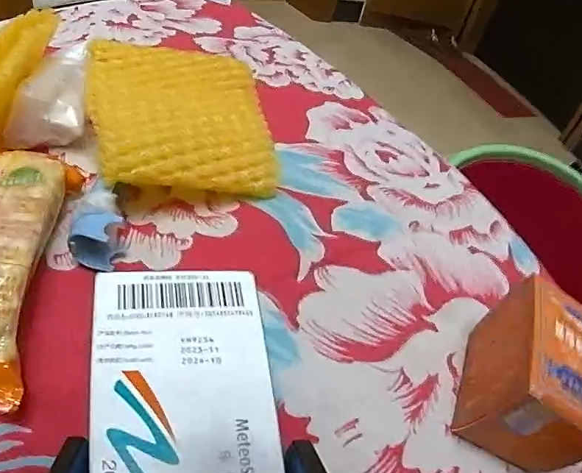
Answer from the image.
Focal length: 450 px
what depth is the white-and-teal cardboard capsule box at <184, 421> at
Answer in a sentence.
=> Looking through the camera, the white-and-teal cardboard capsule box at <184, 421> is about 10.3 centimeters away.
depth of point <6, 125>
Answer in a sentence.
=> Point <6, 125> sits 16.2 centimeters from the camera.
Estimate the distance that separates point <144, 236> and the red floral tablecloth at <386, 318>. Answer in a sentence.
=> The Euclidean distance from point <144, 236> to the red floral tablecloth at <386, 318> measures 9.7 centimeters.
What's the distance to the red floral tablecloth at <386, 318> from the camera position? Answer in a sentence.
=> The z-distance from the camera to the red floral tablecloth at <386, 318> is 16.9 centimeters.
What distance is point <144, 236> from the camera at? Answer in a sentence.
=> Point <144, 236> is at a depth of 16.4 centimeters.
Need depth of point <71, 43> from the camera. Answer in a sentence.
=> Measured from the camera, point <71, 43> is 26.3 centimeters away.
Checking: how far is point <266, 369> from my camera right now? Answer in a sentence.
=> In this image, the depth of point <266, 369> is roughly 11.9 centimeters.
